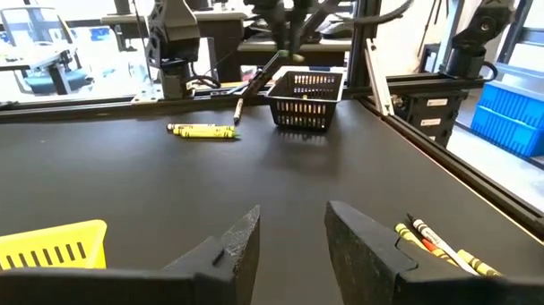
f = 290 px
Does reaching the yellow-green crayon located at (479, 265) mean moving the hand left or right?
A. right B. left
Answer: A.
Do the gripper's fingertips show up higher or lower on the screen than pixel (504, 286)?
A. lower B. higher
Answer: B.
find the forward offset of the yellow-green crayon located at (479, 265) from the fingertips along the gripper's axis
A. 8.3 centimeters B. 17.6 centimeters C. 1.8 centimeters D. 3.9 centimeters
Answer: A.
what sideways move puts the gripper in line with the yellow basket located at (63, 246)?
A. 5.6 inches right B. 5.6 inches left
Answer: B.
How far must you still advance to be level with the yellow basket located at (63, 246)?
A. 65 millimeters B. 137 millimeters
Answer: A.
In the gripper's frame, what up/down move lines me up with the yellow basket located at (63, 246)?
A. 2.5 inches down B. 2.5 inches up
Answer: A.
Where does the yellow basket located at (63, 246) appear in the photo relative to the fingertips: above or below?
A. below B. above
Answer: A.
